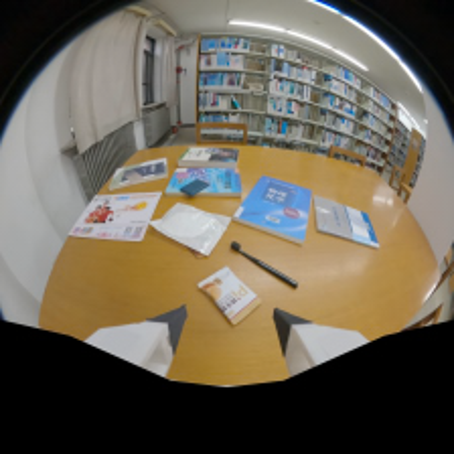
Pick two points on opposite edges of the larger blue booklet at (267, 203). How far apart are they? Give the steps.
Actual span ~ 19.8 cm
Endpoints: (247, 196), (306, 217)
Span in pixels = sqrt((306 - 247)**2 + (217 - 196)**2) = 63 px
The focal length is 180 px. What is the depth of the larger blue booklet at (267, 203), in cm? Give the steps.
Distance = focal length * actual span / span in pixels = 180 * 19.8 / 63 = 56.6 cm
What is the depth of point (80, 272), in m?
0.33
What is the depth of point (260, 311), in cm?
31.3
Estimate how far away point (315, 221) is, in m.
0.51
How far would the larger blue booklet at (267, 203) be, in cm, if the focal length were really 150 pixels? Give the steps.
Distance = focal length * actual span / span in pixels = 150 * 19.8 / 63 = 47.1 cm
